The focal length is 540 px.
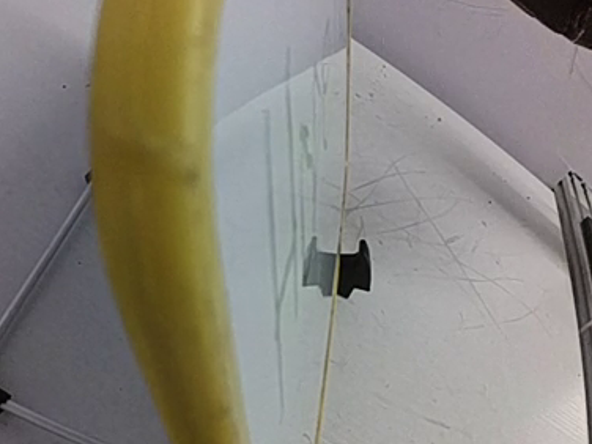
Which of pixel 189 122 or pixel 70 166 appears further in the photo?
pixel 70 166

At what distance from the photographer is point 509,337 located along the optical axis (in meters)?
0.392

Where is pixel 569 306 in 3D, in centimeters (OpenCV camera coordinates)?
(27.4, 8.2, 48.6)

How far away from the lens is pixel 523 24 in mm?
626

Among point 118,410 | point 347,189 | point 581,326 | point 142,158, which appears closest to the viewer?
point 142,158

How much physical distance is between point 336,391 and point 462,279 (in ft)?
0.589

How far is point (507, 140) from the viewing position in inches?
28.27

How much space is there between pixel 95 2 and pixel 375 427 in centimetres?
41.1

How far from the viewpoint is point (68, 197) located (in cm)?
27.2

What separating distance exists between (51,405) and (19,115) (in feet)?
0.609

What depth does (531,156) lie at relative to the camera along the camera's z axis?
715 millimetres

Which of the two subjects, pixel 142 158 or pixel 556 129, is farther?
pixel 556 129

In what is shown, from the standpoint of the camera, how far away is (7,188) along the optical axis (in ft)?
0.836

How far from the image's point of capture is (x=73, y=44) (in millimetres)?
371

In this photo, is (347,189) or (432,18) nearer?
(347,189)

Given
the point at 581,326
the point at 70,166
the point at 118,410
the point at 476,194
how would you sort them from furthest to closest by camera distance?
the point at 476,194
the point at 581,326
the point at 70,166
the point at 118,410

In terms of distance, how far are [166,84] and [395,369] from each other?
0.989 feet

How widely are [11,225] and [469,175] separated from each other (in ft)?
1.504

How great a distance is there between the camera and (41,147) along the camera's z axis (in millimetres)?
286

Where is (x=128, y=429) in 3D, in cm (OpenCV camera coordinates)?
(-7.0, 8.7, 20.6)

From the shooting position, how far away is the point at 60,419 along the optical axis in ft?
0.633

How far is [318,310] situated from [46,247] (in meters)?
0.152

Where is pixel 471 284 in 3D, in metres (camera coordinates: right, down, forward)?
(0.141, 0.049, 0.414)
